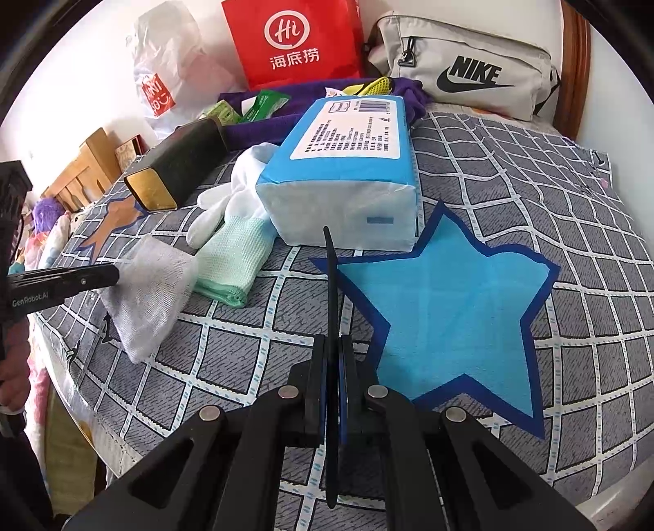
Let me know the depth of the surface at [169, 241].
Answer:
0.204 meters
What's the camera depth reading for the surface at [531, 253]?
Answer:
0.127 meters
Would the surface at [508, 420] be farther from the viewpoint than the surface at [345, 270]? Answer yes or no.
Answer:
No
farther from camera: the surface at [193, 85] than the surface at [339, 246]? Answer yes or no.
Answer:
Yes
